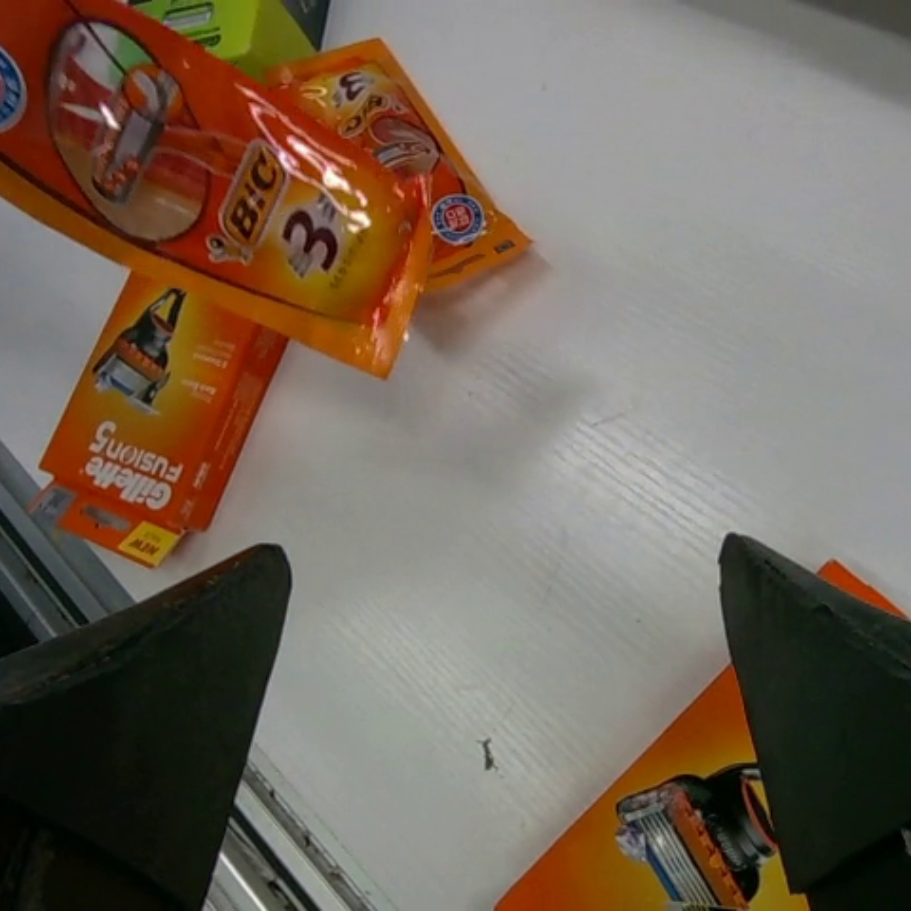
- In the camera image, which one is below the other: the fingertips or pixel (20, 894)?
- Pixel (20, 894) appears below the fingertips in the camera image.
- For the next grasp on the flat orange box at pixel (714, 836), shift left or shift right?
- Pretty sure it's right.
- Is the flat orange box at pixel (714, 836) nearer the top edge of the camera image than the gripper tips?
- No.
